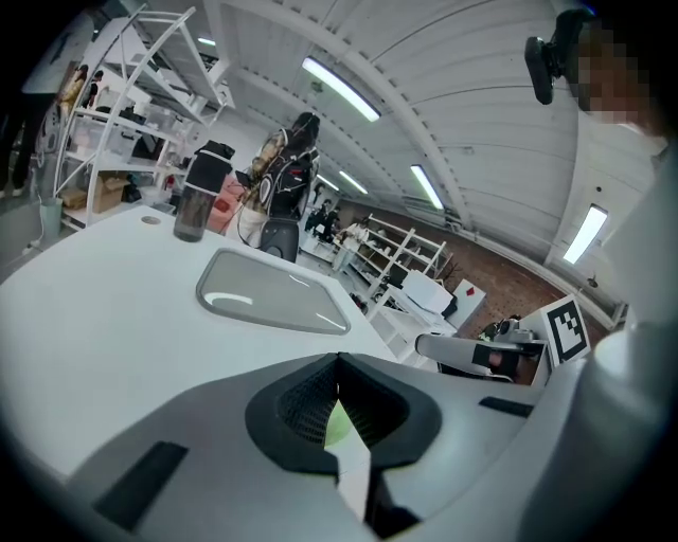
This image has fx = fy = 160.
Report the depth value at point (382, 156).
a) 3.12 m
b) 1.43 m
Answer:
a
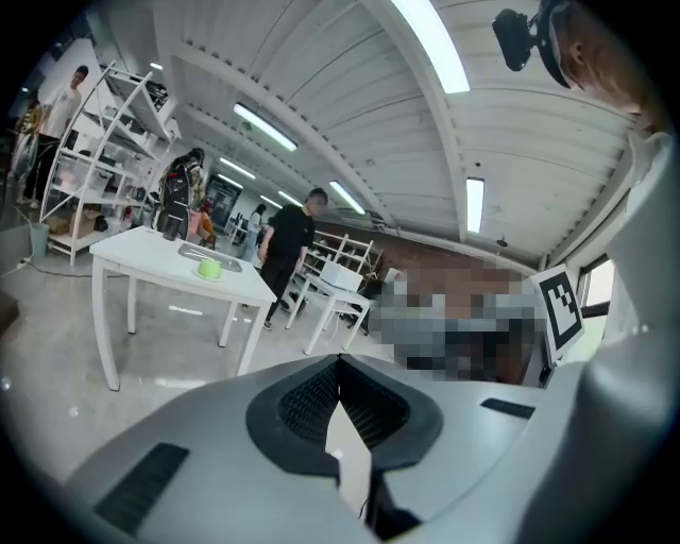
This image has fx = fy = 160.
Report the depth value at point (319, 342).
a) 2.03 m
b) 1.11 m
Answer:
a
